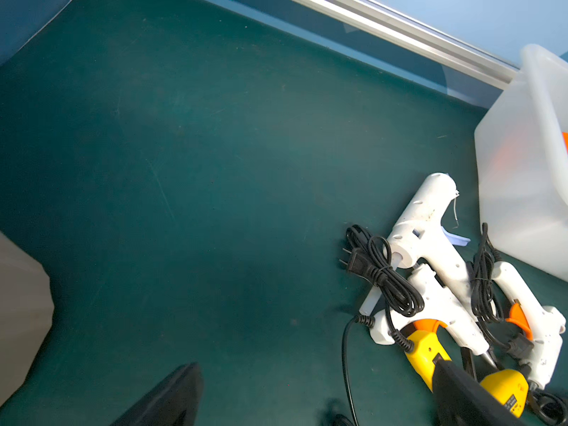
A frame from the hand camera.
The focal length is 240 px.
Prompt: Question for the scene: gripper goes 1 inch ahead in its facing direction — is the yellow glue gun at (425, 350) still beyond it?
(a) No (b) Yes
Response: b

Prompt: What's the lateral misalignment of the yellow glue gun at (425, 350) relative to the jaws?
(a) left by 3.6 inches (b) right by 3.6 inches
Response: b

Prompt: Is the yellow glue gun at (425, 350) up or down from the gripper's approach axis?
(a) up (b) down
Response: b

